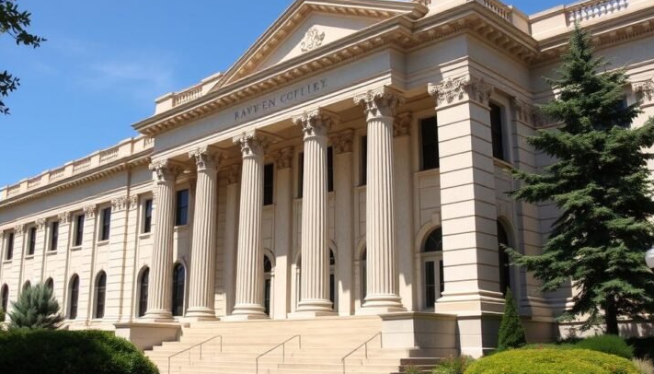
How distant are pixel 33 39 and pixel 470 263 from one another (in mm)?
15512

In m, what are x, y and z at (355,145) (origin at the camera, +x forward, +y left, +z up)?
(30.20, -1.20, 1.78)

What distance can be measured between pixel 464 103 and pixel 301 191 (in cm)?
1026

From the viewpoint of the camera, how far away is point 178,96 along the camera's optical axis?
116 feet

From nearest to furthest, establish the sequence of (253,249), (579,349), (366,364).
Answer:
(579,349)
(366,364)
(253,249)

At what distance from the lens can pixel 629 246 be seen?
20549 millimetres

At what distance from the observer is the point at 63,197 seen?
4741cm

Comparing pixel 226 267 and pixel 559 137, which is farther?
pixel 226 267

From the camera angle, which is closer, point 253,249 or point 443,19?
point 443,19

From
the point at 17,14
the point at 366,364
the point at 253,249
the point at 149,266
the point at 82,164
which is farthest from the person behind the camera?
the point at 82,164

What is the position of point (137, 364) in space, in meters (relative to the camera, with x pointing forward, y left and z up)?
(13.24, 3.62, -3.39)

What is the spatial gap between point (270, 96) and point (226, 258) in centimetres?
883

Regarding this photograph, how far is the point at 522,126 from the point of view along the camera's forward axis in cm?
2686

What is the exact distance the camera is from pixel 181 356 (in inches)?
1047

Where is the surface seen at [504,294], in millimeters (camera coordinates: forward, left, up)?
(24772, -6166, -3736)

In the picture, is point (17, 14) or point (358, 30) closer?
point (17, 14)

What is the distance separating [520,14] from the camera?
2792 cm

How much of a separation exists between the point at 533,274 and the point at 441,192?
4111 millimetres

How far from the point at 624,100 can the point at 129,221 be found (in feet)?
91.2

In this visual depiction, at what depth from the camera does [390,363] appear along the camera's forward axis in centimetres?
1956

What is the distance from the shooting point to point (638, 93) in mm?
24951

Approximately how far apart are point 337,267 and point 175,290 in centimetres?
1216

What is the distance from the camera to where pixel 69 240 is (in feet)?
151
